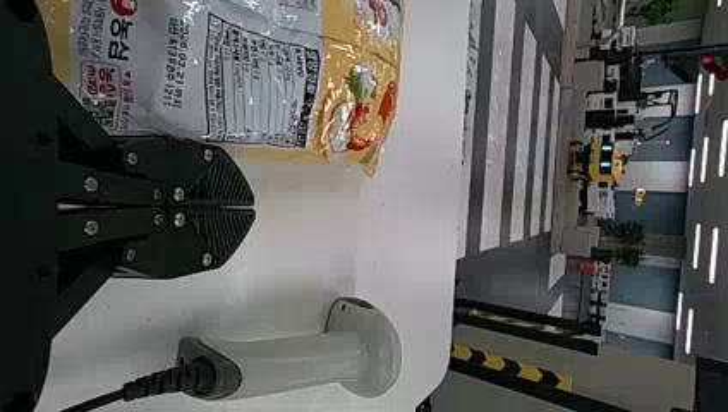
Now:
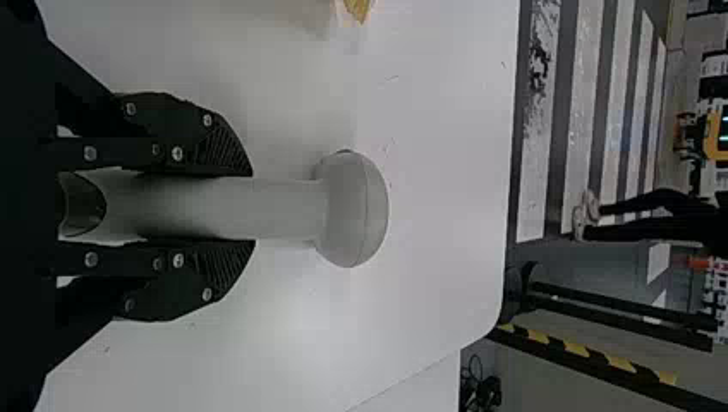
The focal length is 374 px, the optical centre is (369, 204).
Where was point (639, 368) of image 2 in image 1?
[545, 373]
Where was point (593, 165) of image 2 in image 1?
[505, 189]
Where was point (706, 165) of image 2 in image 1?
[591, 185]
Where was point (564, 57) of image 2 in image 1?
[481, 95]
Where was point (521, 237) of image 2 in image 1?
hidden
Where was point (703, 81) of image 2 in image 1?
[587, 114]
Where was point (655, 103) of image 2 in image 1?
[553, 132]
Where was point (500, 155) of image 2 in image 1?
[450, 238]
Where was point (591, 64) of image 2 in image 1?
[503, 100]
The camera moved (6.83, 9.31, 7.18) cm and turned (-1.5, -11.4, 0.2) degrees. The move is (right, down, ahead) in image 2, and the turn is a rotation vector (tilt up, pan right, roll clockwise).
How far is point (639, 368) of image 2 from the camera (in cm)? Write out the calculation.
In image 1: (545, 373)
Lens distortion: small
Corrected for the turn = (545, 373) rotated by (1.5, 11.4, -0.2) degrees = (644, 381)
Shift in y = 381 - 368 = 13 px
Pixels from centre = 381 - 204 = 177 px
Depth = (focal length · move down - pixels from centre · move ahead) / shift = (374 · 9.31 - 177 · 7.18) / 13 = (3481.94 - 1270.86) / 13 = 2211.08 / 13 = 170.1 cm
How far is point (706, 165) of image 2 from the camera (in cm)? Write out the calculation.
In image 1: (591, 185)
Lens distortion: small
Corrected for the turn = (591, 185) rotated by (1.5, 11.4, -0.2) degrees = (707, 170)
Shift in y = 170 - 165 = 5 px, too small to triangulate
Estimated depth ≈ 649.5 cm
